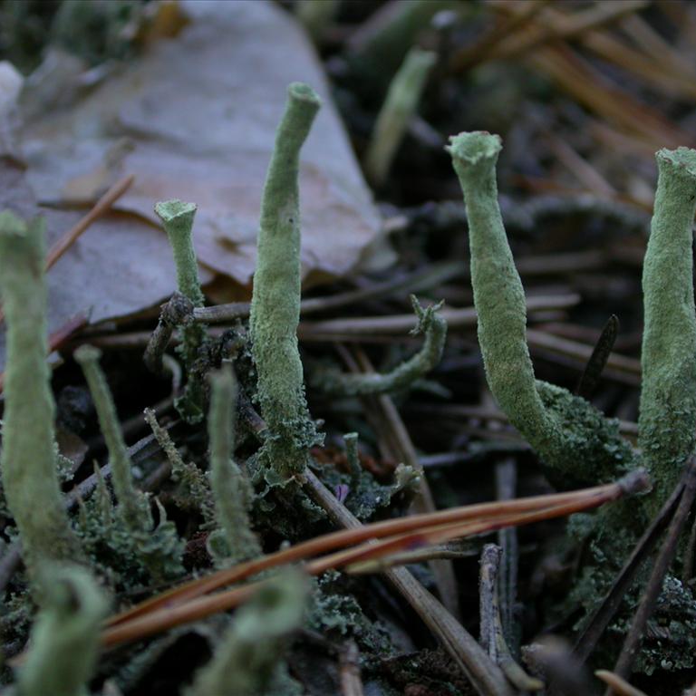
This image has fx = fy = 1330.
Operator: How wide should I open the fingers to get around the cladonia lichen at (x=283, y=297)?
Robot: 0.3 centimetres
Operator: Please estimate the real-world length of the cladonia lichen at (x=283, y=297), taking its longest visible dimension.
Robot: 2.5 centimetres
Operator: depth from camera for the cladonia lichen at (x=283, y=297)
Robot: 8.3 centimetres
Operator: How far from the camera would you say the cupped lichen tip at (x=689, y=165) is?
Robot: 8.2 centimetres
